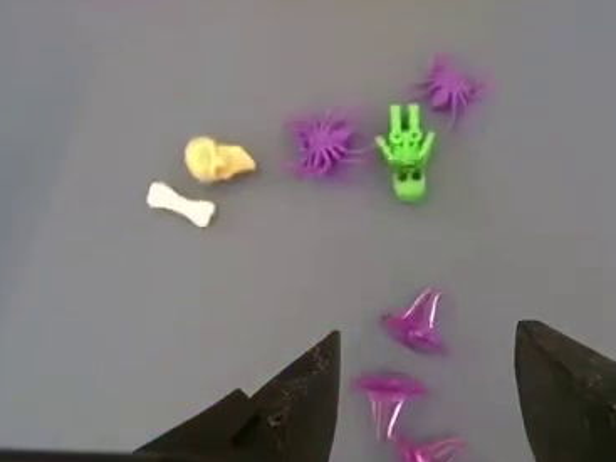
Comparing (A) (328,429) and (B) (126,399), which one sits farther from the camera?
(B) (126,399)

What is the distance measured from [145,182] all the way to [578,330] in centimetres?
16.3

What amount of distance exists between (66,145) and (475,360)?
0.562 ft

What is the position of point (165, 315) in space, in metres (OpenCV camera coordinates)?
(-0.049, 0.029, 0.195)

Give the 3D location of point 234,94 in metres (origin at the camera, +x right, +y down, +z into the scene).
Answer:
(-0.027, -0.052, 0.214)

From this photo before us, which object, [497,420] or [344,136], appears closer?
[497,420]

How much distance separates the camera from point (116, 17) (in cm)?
23.1

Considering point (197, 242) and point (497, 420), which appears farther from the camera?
point (197, 242)

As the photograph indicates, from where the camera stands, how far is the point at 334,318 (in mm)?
185

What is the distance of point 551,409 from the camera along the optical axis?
0.270ft

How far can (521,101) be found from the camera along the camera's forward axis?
19.6cm

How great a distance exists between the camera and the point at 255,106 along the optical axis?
21.1cm

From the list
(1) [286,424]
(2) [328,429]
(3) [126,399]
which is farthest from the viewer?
(3) [126,399]

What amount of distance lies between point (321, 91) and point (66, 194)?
0.337 feet

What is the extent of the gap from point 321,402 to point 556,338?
0.043 m

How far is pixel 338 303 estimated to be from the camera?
0.186m

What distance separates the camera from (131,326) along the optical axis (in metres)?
0.196

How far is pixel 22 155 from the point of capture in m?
0.220

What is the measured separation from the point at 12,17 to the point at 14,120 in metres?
0.047

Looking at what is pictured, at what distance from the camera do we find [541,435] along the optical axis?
0.282ft

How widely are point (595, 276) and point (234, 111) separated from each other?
0.144m

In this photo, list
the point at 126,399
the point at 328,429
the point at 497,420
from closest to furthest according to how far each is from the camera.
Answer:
the point at 328,429
the point at 497,420
the point at 126,399

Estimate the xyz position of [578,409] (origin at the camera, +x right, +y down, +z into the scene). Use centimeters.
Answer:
(3.9, 2.6, 7.4)
